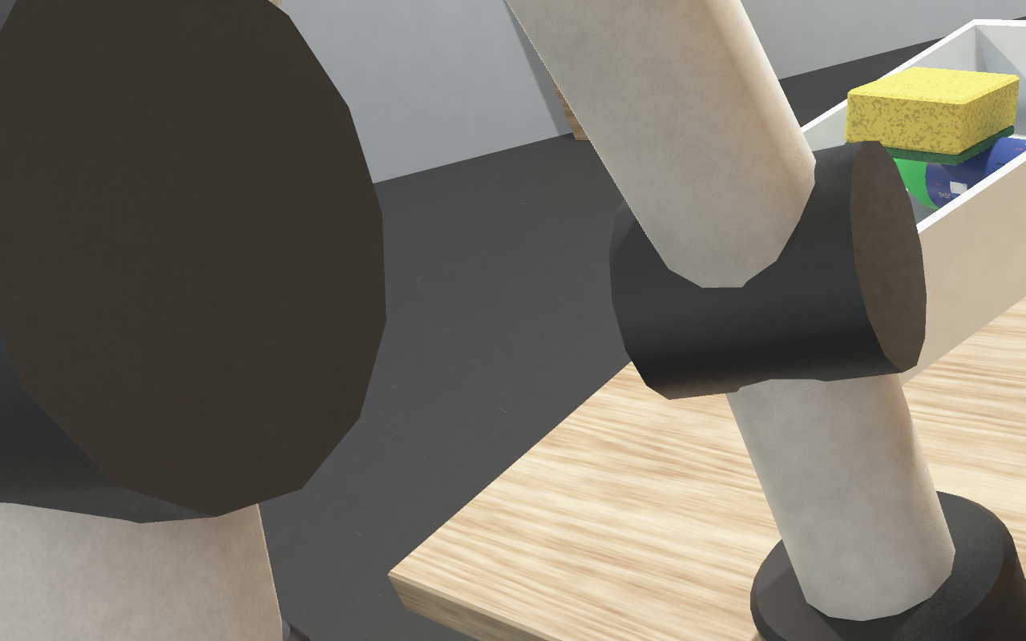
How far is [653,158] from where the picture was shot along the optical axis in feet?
1.513

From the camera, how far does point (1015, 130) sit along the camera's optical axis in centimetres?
98.5

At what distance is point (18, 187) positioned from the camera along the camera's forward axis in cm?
18.0

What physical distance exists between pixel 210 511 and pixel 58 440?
2.7 centimetres

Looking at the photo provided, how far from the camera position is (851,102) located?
832 mm

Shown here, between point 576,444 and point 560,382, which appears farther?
point 560,382

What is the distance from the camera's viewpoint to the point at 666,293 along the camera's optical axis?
0.511m

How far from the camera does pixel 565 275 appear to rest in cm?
298.5

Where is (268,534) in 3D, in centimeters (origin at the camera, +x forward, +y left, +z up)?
(250.3, 44.0, -38.4)

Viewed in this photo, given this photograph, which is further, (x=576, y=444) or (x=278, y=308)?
(x=576, y=444)

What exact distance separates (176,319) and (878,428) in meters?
0.384

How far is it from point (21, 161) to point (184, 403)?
4.1 centimetres

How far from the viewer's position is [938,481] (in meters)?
0.684

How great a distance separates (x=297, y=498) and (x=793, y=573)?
204.4 centimetres

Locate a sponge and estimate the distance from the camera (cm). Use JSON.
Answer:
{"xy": [934, 113], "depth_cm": 80.5}

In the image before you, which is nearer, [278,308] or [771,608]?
[278,308]

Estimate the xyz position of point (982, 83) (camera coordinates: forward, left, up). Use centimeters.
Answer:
(84.7, -28.5, 14.4)

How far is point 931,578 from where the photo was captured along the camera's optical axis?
564mm
